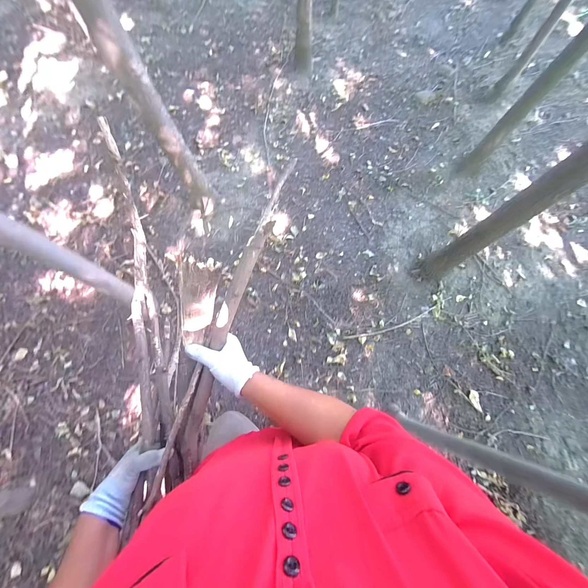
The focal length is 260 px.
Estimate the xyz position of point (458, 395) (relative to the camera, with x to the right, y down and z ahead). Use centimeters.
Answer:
(83.3, 51.3, 130.8)

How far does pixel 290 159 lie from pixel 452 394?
1786 mm

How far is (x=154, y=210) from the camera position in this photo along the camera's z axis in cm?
167.7

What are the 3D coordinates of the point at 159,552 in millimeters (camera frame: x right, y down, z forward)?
(-104, 200, 199)

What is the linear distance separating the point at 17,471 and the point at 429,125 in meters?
3.29

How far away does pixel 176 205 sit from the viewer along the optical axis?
1.68 m

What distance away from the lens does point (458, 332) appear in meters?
1.43

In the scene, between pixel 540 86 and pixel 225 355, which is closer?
pixel 225 355

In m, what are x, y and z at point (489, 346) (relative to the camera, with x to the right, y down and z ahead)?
(1.060, 0.282, 1.399)

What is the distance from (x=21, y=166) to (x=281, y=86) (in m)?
1.98

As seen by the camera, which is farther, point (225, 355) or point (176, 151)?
point (176, 151)

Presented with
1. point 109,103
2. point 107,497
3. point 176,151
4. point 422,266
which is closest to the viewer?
point 107,497

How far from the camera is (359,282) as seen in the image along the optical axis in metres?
1.54

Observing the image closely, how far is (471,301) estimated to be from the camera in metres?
1.51

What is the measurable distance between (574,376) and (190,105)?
307.5 cm

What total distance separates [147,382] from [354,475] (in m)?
0.40

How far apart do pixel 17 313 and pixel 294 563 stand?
2.01 m

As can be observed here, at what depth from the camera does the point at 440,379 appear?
1.34m

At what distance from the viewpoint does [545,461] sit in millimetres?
1221

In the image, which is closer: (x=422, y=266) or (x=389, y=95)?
(x=422, y=266)

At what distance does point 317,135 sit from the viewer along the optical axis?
1.96m

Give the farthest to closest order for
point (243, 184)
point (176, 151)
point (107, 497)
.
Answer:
point (243, 184), point (176, 151), point (107, 497)

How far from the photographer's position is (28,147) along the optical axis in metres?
1.83
